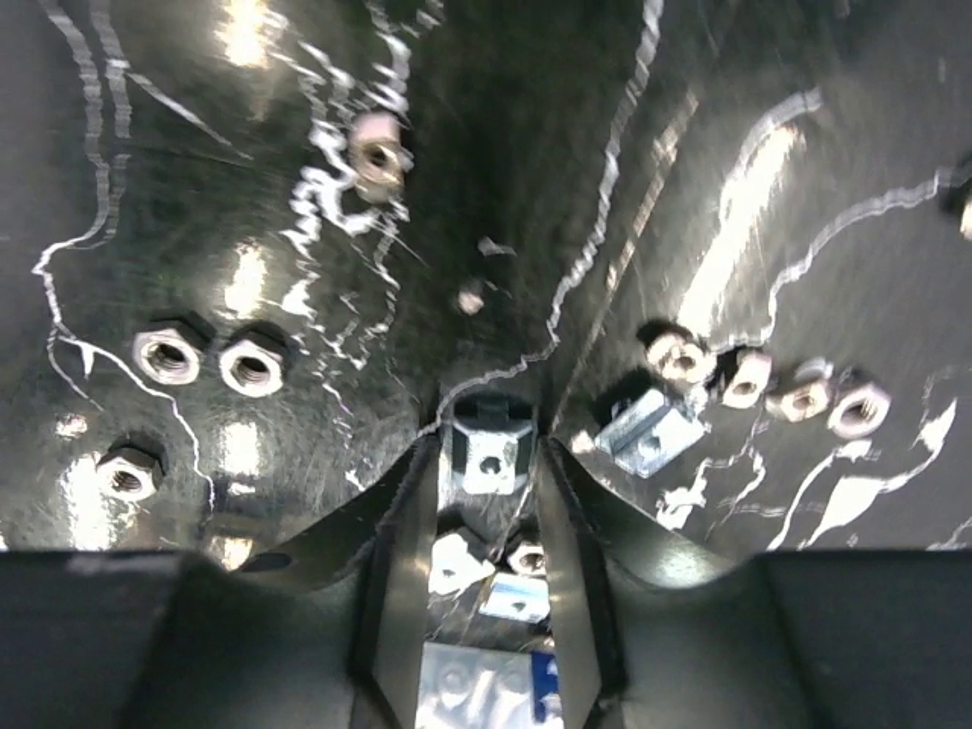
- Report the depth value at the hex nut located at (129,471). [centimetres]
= 14.7
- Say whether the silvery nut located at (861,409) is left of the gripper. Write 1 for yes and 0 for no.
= 0
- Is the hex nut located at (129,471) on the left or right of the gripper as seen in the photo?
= left
